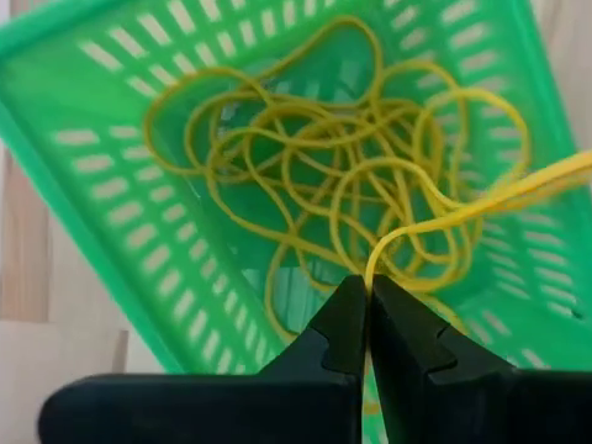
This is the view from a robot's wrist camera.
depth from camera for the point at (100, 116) I'd estimate 11.2 cm.
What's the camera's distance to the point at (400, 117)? 13.5 cm or so.
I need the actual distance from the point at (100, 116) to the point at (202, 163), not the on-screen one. approx 3.5 cm
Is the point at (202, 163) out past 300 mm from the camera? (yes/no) No
